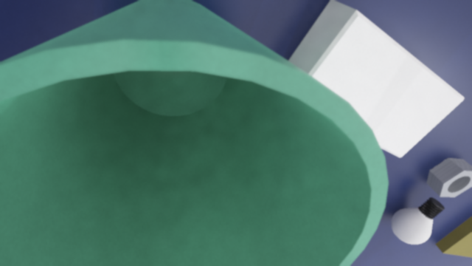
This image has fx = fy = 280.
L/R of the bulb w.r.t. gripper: right
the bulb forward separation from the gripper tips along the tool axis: 1.9 inches
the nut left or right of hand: right
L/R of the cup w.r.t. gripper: left
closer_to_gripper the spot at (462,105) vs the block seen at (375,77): the block seen at (375,77)
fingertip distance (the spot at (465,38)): 6.2 inches
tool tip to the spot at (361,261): 7.1 inches
